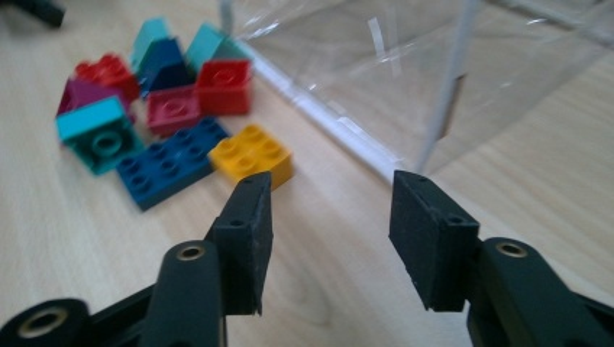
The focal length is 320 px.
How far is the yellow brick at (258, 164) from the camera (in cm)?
16.4
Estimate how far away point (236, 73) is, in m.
0.211
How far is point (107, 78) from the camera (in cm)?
20.9
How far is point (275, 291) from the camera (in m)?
0.140
